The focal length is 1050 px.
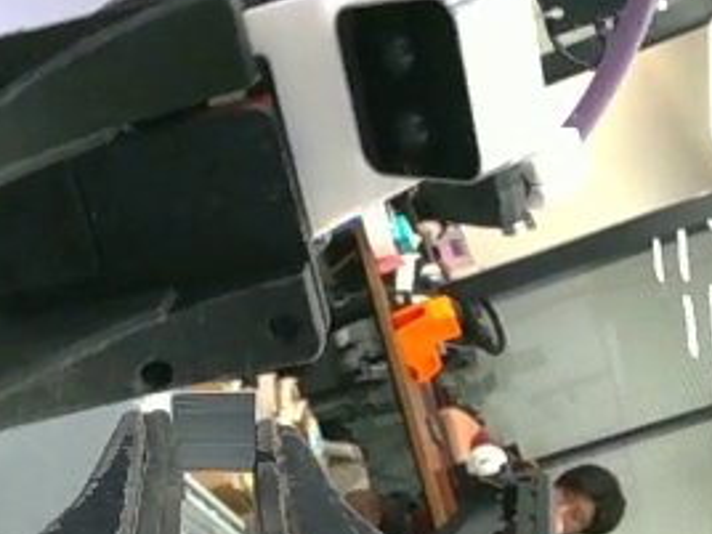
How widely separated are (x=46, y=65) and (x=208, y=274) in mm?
65

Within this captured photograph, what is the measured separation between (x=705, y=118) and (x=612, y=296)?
88.2 centimetres

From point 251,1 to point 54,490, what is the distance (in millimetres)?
523

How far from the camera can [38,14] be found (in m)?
0.86

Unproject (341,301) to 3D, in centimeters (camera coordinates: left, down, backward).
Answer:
(4.1, 8.8, -264.9)

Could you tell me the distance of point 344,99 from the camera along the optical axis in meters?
0.25

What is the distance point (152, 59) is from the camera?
0.22 meters

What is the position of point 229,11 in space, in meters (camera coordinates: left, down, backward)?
(0.027, -0.053, -0.219)

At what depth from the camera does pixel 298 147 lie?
10.07 inches

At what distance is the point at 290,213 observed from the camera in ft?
0.81

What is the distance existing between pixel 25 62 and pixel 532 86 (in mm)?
113

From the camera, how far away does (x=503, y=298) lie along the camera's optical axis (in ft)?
15.29

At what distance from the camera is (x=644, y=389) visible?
440.4cm

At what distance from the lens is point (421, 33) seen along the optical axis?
0.752ft

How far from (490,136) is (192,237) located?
7.3cm

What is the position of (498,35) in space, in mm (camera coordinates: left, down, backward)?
(-30, -49, -229)

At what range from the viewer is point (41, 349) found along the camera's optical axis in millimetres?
224

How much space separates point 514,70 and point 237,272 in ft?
0.25
